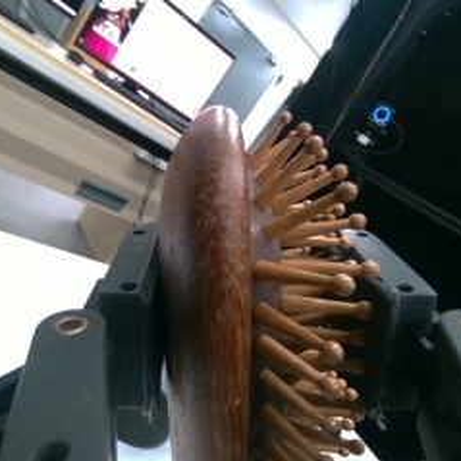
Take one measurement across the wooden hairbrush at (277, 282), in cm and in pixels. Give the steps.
Real size ~ 3.9 cm
Edge pixels: (165, 285), (356, 281)
Apparent size = sqrt((356 - 165)**2 + (285 - 281)**2) = 191 px
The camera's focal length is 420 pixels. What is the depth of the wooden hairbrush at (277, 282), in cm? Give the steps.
Depth = focal length * real size / apparent size = 420 * 3.9 / 191 = 8.6 cm
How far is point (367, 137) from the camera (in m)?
1.56
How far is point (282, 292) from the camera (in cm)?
9.1
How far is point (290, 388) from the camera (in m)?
0.08
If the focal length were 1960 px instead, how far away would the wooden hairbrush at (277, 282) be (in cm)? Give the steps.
Depth = focal length * real size / apparent size = 1960 * 3.9 / 191 = 40.0 cm
